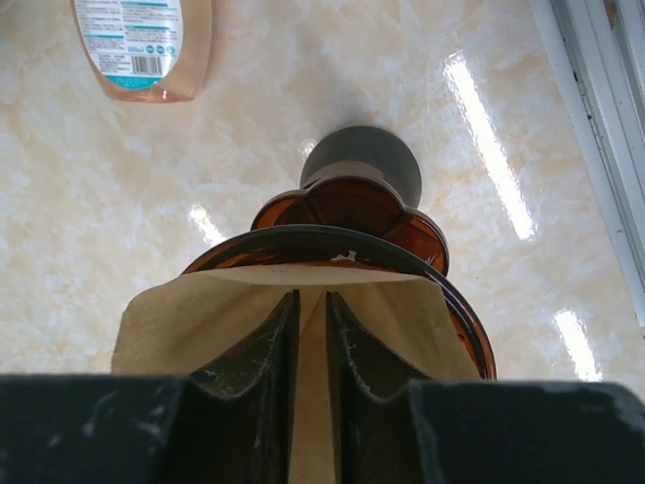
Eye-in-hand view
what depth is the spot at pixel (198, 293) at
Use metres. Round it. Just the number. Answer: 0.12
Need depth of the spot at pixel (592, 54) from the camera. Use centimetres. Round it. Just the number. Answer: 25
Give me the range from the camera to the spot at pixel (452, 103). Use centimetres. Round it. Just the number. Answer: 27
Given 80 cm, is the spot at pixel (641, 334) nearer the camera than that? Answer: yes
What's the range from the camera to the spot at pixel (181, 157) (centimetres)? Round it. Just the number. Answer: 32
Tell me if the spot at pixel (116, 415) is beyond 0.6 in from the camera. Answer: yes
